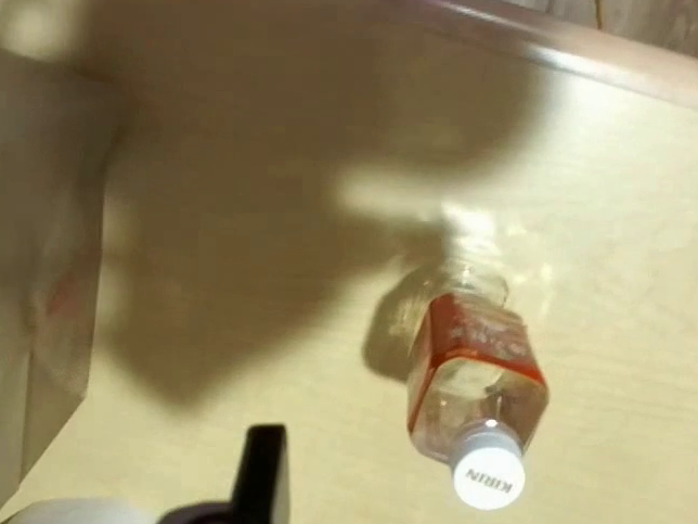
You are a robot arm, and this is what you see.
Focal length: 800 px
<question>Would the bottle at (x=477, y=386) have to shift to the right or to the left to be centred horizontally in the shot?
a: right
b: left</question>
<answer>b</answer>
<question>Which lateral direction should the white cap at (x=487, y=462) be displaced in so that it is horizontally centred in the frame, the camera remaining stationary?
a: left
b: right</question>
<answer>a</answer>
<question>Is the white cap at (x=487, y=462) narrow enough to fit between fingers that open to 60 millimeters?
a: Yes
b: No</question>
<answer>a</answer>
